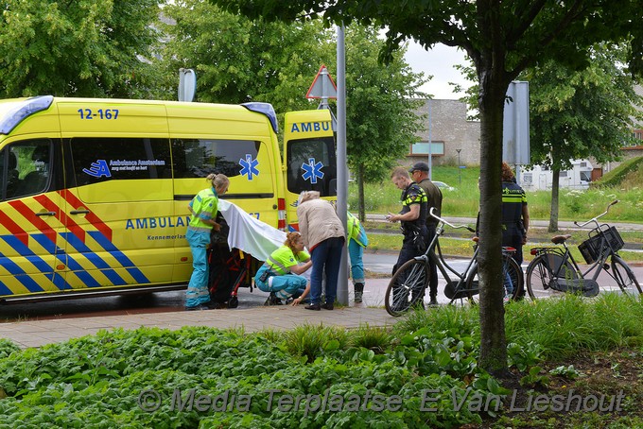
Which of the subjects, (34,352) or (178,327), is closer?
(34,352)

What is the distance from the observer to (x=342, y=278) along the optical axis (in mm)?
11312

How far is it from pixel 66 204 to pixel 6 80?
1007 centimetres

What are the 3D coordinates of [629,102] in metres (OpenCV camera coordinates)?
(9.80, -3.57, 28.61)

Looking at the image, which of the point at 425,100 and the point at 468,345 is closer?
the point at 468,345

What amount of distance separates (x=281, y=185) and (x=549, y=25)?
689 cm

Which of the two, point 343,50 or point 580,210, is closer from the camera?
point 343,50

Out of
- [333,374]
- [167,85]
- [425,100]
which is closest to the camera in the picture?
[333,374]

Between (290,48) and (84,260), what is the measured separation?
15.7m

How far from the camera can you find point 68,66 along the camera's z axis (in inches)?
781

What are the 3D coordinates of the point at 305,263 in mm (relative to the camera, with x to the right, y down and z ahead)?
(-204, 638, 11773)

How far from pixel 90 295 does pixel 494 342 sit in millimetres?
6420

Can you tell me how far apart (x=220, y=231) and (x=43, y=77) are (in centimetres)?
940

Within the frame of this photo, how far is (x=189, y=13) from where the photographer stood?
25641 millimetres

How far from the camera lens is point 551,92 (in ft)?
89.7

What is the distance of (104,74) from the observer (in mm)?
20531

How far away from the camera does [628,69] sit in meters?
7.54

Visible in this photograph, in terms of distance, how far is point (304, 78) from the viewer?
24.8 m

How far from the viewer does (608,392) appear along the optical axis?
5.95 metres

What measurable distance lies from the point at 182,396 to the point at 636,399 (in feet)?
9.57

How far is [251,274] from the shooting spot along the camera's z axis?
1258cm

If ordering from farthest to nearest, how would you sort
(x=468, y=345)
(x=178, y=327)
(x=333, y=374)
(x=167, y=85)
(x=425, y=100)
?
(x=425, y=100) → (x=167, y=85) → (x=178, y=327) → (x=468, y=345) → (x=333, y=374)

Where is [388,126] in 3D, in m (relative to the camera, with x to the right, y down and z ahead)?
(2.50, -3.32, 33.72)
